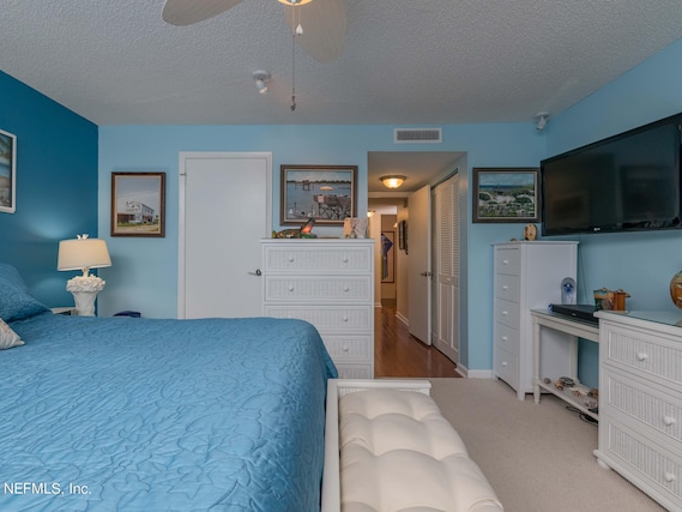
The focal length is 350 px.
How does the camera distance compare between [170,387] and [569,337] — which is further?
[569,337]

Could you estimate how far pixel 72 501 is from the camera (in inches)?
20.3

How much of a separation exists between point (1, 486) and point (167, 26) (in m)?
2.20

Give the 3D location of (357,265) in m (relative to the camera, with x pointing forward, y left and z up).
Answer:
(2.90, -0.14, -0.08)

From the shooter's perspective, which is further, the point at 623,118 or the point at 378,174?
the point at 378,174

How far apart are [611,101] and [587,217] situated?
2.87 feet

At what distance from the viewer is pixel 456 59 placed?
226 cm

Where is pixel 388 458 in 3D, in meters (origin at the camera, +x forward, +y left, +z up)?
(1.16, -0.16, -0.67)

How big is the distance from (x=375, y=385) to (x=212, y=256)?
2.28m

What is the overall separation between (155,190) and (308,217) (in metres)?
1.53

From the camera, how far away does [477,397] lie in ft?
9.52

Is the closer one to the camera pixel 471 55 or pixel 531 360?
pixel 471 55

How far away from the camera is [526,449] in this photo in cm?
213

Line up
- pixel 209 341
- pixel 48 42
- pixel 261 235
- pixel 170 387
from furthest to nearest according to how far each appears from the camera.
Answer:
pixel 261 235 → pixel 48 42 → pixel 209 341 → pixel 170 387

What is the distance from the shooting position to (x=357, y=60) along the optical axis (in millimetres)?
2280

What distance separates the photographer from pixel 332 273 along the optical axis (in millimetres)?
2898

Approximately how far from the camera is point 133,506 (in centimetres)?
51

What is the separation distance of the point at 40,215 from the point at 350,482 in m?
3.08

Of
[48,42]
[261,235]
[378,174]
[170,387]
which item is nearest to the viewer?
[170,387]

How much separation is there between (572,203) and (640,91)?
2.64ft

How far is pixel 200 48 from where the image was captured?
2.16 m

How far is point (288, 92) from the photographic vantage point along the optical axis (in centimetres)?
275

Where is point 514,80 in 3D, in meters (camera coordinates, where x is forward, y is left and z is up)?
(2.56, -1.26, 1.27)
